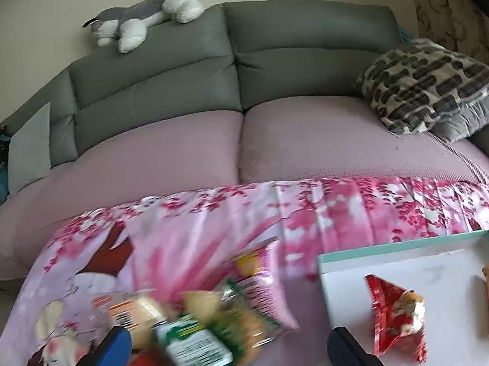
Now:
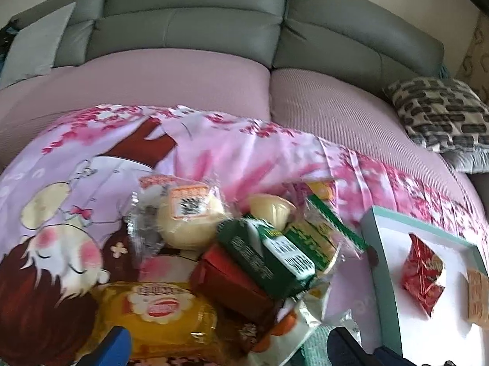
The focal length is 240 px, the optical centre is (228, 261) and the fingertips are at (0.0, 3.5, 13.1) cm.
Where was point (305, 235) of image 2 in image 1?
[222, 325]
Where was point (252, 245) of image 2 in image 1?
[162, 350]
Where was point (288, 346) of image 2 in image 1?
out of view
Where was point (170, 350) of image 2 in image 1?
out of view
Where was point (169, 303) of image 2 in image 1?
out of view
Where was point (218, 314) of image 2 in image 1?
out of view
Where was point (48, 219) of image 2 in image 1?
[51, 332]
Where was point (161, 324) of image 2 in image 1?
out of view
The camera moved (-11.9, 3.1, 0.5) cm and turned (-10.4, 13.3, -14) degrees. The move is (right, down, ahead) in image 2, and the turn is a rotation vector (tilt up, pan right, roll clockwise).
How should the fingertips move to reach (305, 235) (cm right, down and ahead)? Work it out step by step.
Match in image 1: (222, 325)
Lens distortion: small
Without the rotation = (222, 325) rotated by (10.4, -13.3, 14) degrees = (156, 272)
Disparity in x = 156 - 305 = -149 px
Pixels from centre = 156 - 228 = -72 px
Depth = (focal length * move right - pixels from centre * move ahead) / disparity = (240 * (-11.9) - (-72) * 0.5) / (-149) = (-2856 - (-36)) / (-149) = -2820 / (-149) = 18.9 cm
Right of the camera: about 6.4 cm
Down from the camera: about -2.2 cm
From the fingertips = (right, down, depth) - fingertips = (6.4, -2.2, 18.9) - (0.0, 3.5, 13.1) = (6.4, -5.7, 5.8) cm
Would the fingertips close on that exact spot? no
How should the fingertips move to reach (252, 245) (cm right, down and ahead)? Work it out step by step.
Match in image 1: (162, 350)
Lens distortion: small
Without the rotation = (162, 350) rotated by (10.4, -13.3, 14) degrees = (86, 284)
Disparity in x = 86 - 252 = -166 px
Pixels from centre = 86 - 228 = -142 px
Depth = (focal length * move right - pixels from centre * move ahead) / disparity = (240 * (-11.9) - (-142) * 0.5) / (-166) = (-2856 - (-71)) / (-166) = -2785 / (-166) = 16.8 cm
Right of the camera = (x - centre x) * depth / focal length = (252 - 228) * 16.8 / 240 = 1.7 cm
Down from the camera = (y - centre y) * depth / focal length = (245 - 261) * 16.8 / 240 = -1.1 cm
From the fingertips = (right, down, depth) - fingertips = (1.7, -1.1, 16.8) - (0.0, 3.5, 13.1) = (1.7, -4.6, 3.7) cm
Would the fingertips close on that exact spot? no
